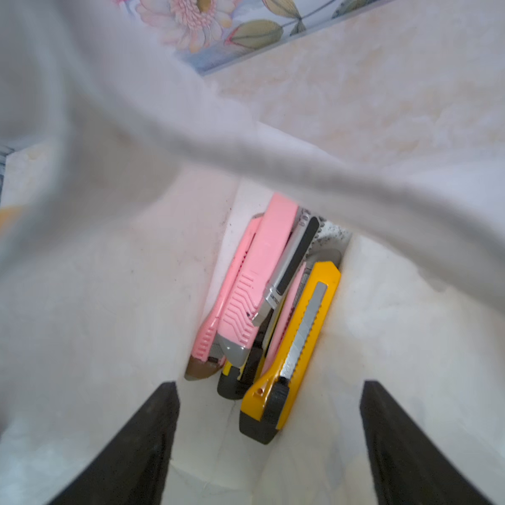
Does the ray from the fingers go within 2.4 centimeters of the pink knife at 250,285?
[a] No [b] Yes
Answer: [a]
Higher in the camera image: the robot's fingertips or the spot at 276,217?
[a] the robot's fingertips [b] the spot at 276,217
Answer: [b]
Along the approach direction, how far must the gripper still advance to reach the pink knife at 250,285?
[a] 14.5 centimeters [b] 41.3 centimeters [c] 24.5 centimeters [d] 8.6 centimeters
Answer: [a]
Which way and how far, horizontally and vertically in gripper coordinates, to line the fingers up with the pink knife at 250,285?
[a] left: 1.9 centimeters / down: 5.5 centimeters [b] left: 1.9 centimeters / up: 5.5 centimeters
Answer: [a]
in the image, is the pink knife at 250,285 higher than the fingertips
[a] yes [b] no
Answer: [a]
